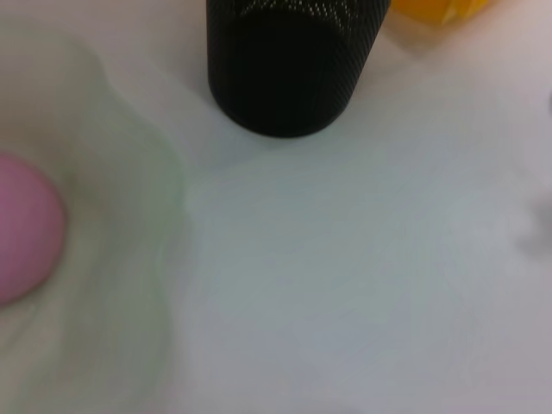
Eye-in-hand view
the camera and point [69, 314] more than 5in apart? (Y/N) Y.
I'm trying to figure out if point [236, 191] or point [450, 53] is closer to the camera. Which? Point [236, 191].
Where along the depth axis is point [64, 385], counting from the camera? 8.6in.
